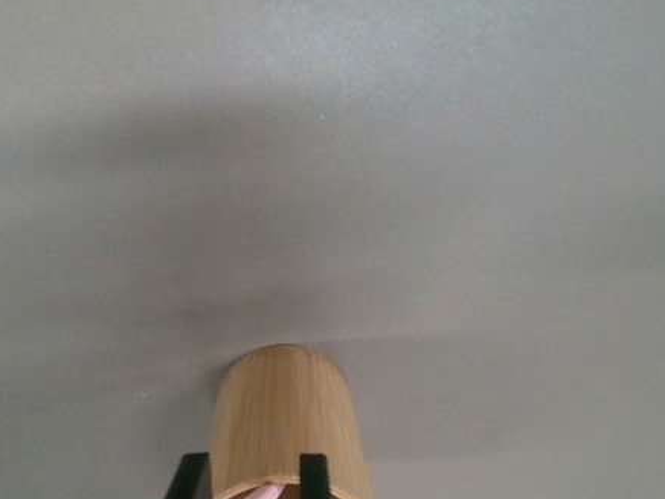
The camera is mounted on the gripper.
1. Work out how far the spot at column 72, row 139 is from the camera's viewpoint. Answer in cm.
30.2 centimeters
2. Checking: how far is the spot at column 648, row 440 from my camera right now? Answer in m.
0.378 meters
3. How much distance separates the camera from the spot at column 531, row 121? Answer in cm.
31.8 centimeters
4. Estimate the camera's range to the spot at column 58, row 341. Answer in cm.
33.0 centimeters
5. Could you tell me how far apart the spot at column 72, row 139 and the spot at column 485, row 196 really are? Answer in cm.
22.2 centimeters
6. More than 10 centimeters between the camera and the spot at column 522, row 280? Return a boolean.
True
